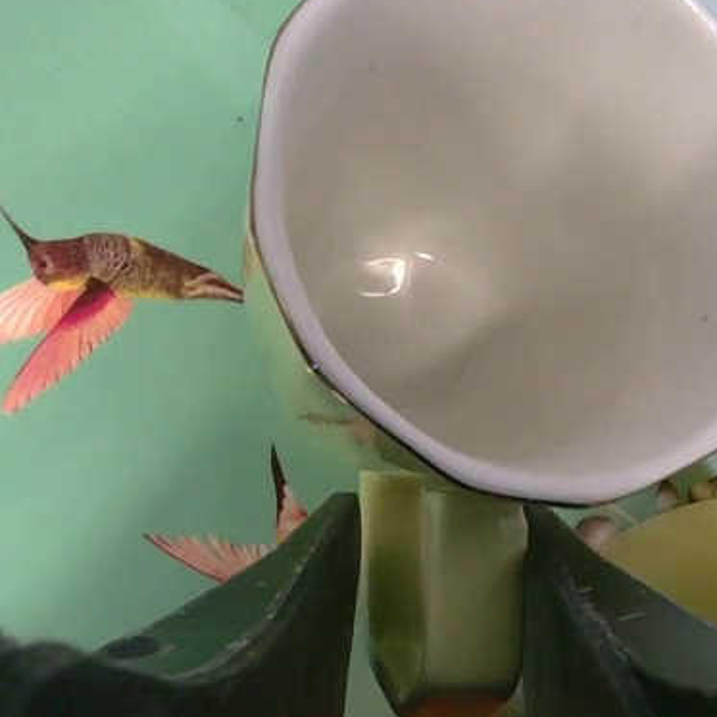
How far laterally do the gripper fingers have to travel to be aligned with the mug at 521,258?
right 2.0 centimeters
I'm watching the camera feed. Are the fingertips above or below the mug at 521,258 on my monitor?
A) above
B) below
B
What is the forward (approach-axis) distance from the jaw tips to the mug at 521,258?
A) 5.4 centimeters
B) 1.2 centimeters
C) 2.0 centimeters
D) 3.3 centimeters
A
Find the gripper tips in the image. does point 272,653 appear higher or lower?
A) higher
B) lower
B
